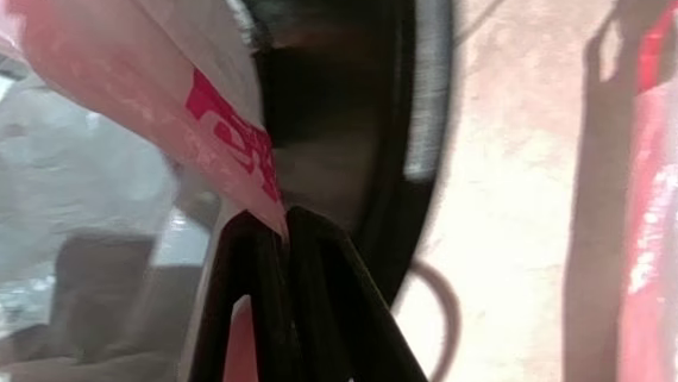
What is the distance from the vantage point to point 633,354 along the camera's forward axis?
362 mm

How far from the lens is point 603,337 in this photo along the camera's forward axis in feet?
1.46

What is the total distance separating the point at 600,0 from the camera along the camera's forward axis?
1.431 ft

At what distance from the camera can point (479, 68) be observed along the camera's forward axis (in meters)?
0.43

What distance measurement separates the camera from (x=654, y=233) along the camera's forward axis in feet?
1.19

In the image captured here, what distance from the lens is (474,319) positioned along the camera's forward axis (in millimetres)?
436

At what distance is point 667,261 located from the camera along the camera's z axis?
358 millimetres
